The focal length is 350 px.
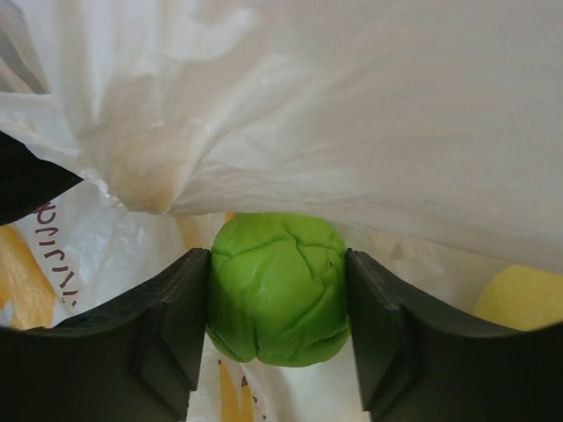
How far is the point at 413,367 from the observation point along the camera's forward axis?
0.070 metres

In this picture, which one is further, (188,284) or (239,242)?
(239,242)

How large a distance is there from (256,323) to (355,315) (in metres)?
0.035

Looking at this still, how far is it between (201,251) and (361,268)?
61mm

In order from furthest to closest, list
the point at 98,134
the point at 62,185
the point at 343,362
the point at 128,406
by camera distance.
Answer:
the point at 343,362
the point at 62,185
the point at 98,134
the point at 128,406

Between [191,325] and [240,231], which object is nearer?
[191,325]

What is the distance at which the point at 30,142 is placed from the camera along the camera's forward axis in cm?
10.8

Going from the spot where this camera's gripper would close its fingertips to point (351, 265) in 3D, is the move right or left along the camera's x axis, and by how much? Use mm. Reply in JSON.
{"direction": "right", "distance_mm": 29}

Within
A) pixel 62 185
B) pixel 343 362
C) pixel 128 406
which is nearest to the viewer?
pixel 128 406

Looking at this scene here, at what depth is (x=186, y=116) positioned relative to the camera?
10.1cm

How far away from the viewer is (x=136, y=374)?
0.223 feet

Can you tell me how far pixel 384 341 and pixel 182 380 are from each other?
0.058 metres

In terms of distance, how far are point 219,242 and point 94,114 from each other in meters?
0.060

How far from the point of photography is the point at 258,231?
129 mm

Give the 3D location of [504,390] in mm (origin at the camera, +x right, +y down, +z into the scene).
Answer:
(31, 25, 47)

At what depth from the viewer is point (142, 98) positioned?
9.8 cm

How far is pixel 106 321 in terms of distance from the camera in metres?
0.073

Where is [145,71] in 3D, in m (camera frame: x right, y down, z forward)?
(-0.036, -0.038, 0.094)

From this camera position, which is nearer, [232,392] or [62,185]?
[62,185]

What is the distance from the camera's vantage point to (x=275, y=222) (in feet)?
0.429

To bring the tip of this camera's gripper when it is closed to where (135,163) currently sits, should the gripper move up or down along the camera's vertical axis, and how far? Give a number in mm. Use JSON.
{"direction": "up", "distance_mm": 33}

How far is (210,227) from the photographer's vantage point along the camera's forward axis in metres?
0.180

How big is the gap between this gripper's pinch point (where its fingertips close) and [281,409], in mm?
103

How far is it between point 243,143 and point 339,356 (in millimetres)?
130

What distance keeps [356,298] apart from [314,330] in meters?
0.018

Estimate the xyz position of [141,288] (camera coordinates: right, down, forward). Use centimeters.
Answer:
(-3.9, 2.2, 9.7)

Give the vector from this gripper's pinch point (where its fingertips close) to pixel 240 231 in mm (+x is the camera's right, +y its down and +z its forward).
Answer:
(-12, -11, -19)
